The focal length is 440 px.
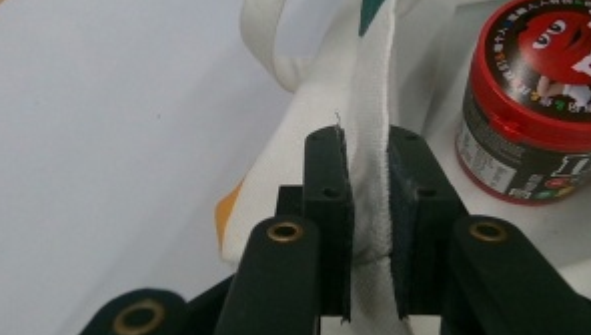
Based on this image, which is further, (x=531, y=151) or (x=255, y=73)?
(x=255, y=73)

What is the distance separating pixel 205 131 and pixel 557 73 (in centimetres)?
18.2

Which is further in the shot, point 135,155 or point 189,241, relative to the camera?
point 135,155

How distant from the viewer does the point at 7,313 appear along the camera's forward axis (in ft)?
0.758

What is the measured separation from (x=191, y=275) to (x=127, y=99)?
12.6 cm

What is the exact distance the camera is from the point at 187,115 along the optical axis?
0.264 m

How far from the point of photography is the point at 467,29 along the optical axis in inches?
9.45

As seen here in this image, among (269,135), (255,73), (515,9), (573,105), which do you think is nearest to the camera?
(573,105)

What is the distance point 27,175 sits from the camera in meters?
0.268

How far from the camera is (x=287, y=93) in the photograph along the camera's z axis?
0.256m

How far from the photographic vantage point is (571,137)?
14.1 centimetres

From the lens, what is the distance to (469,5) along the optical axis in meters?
0.242

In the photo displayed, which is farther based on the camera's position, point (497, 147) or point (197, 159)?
point (197, 159)

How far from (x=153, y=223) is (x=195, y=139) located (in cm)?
5.2

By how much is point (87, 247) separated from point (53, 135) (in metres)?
0.085

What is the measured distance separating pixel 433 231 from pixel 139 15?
0.299 meters

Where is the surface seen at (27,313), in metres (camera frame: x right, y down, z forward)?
(-0.134, 0.073, 0.228)

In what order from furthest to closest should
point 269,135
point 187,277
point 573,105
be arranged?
point 269,135 → point 187,277 → point 573,105

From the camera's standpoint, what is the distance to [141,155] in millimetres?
258

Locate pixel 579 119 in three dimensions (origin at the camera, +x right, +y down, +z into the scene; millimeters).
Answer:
(94, -16, 137)

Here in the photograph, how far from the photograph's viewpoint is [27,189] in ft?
0.863

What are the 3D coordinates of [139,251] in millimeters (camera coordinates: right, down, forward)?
(-80, 43, 230)

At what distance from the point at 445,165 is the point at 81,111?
0.225 m
